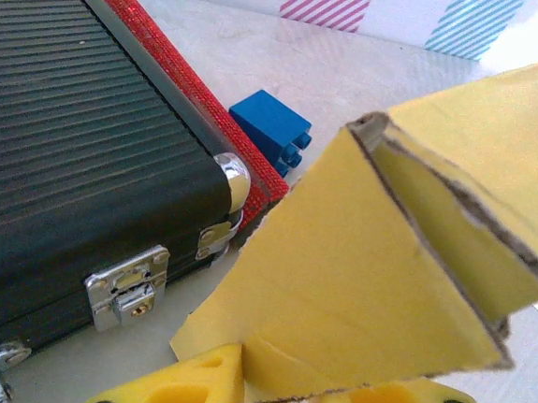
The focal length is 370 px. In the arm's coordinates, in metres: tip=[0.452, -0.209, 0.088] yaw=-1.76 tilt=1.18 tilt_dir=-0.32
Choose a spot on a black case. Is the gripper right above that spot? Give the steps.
Black case: pixel (99, 170)
Spot straight below the gripper: (277, 364)
Offset right in the picture ≈ -0.058 m
Offset up in the picture ≈ 0.051 m
Picture right, in the arm's axes = (cos(yaw), sin(yaw)) = (cos(-1.76), sin(-1.76)) = (-0.188, -0.982)
Picture up, in the arm's axes = (-sin(yaw), cos(yaw)) = (0.982, -0.188)
Move = offset right · picture right + offset up · picture up = -0.058 · (-0.188, -0.982) + 0.051 · (0.982, -0.188) = (0.061, 0.047) m
Goal = tip + move = (0.452, -0.209) + (0.061, 0.047) = (0.513, -0.162) m
Length of the move = √(0.061² + 0.047²) = 0.077 m
Lined up (within 0.02 m)? 0.077 ≥ 0.02, so no
